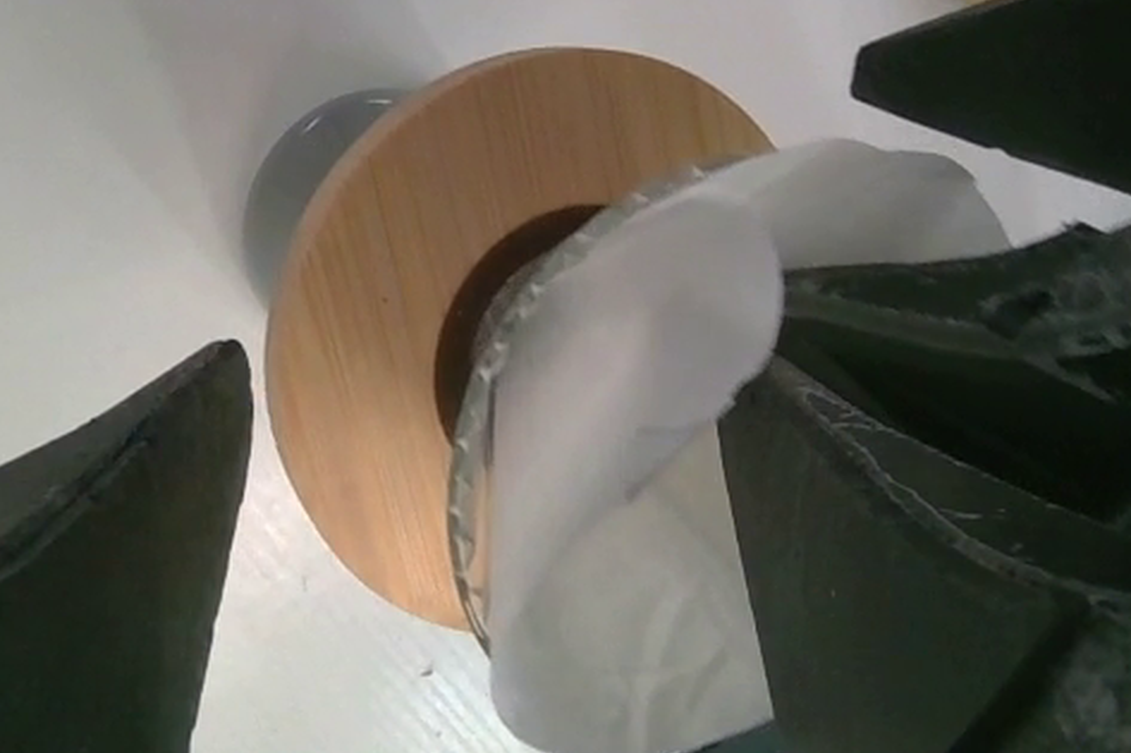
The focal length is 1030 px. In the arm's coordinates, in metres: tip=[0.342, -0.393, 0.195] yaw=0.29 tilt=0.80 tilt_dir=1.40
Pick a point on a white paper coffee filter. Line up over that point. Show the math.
White paper coffee filter: pixel (639, 331)
Going straight down, the gripper lands at: (482, 360)
Offset right in the image ≈ 0.009 m
Offset up in the image ≈ 0.010 m
Image right, in the arm's axes = (cos(yaw), sin(yaw)) = (cos(0.29), sin(0.29)) = (0.958, 0.286)
Image up, in the arm's axes = (-sin(yaw), cos(yaw)) = (-0.286, 0.958)
Move = offset right * image right + offset up * image up = 0.009 * (0.958, 0.286) + 0.010 * (-0.286, 0.958) = (0.006, 0.012) m
Target = tip + move = (0.342, -0.393) + (0.006, 0.012) = (0.348, -0.381) m
Length of the move = sqrt(0.006^2 + 0.012^2) = 0.013 m
Lined up before the move (within 0.02 m)? 0.013 < 0.02, so yes
